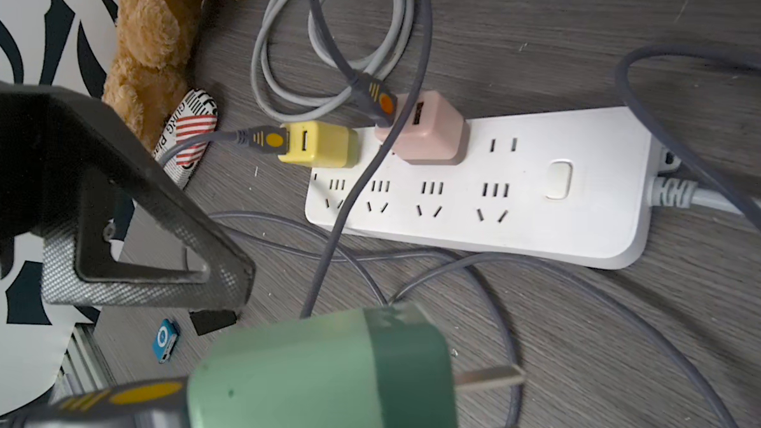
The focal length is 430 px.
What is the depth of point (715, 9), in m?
0.217
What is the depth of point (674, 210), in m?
0.216
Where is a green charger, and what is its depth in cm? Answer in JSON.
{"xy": [324, 412], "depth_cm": 6.9}
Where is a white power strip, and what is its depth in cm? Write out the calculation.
Position in the image: (502, 203)
Opposite edges: (504, 251), (522, 115)
Size in pixels = √((522 − 504)² + (251 − 115)²) = 137 px
Physical size ≈ 7.4 cm
Depth = focal length × physical size ÷ size in pixels = 430 × 7.4 ÷ 137 = 23.2 cm
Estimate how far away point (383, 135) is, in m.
0.278
